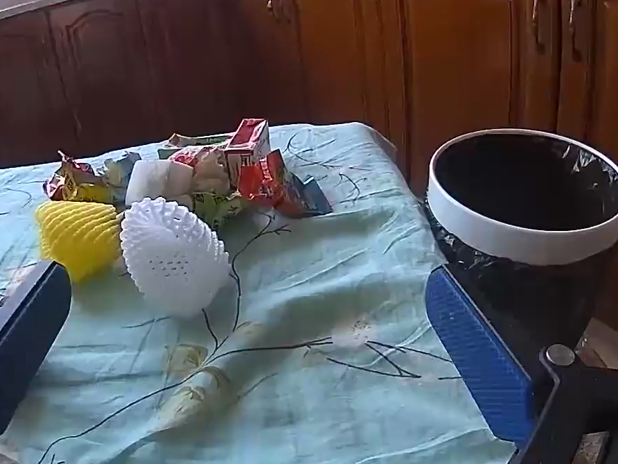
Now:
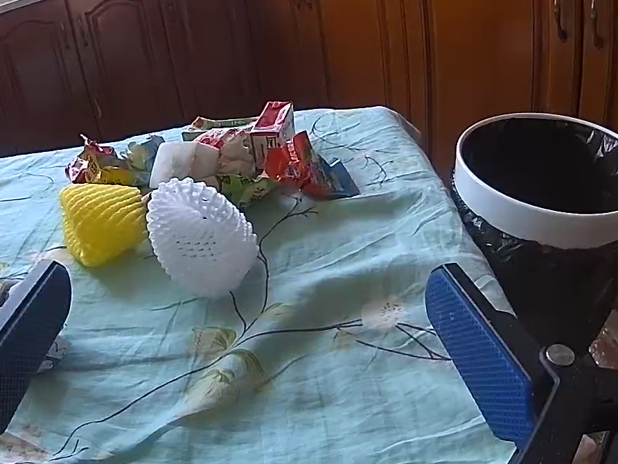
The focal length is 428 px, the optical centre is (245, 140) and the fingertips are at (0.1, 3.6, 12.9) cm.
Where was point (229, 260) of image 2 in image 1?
[201, 279]
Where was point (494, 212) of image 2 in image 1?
[466, 230]
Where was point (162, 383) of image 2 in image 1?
[136, 400]
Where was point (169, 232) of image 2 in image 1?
[142, 251]
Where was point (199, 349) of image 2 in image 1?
[171, 366]
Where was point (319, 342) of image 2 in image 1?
[290, 360]
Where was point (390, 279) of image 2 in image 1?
[360, 297]
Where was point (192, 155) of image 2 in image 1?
[165, 174]
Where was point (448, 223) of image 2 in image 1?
[420, 241]
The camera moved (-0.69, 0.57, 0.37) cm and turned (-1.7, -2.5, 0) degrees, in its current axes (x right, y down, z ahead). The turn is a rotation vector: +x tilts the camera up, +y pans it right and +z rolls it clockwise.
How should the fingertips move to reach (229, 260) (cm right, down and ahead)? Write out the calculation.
Same point in image 1: (201, 279)
Lens distortion: small
With the camera's turn undone = (201, 279) rotated by (1.7, 2.5, 0) degrees = (220, 265)
Disparity in x = 220 - 229 = -9 px, too small to triangulate
Depth by eye ≈ 27.2 cm
Right of the camera ≈ -1.0 cm
Down from the camera ≈ 7.8 cm
From the fingertips = (right, down, depth) - fingertips = (-1.0, 7.8, 27.2) - (0.1, 3.6, 12.9) = (-1.1, 4.2, 14.3) cm
Between the fingers? no
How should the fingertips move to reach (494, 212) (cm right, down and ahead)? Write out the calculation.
Same point in image 1: (466, 230)
Lens distortion: too large to triangulate
Depth by eye ≈ 28.2 cm
Right of the camera ≈ 18.9 cm
Down from the camera ≈ 5.5 cm
From the fingertips = (right, down, depth) - fingertips = (18.9, 5.5, 28.2) - (0.1, 3.6, 12.9) = (18.8, 1.9, 15.3) cm
Between the fingers? no
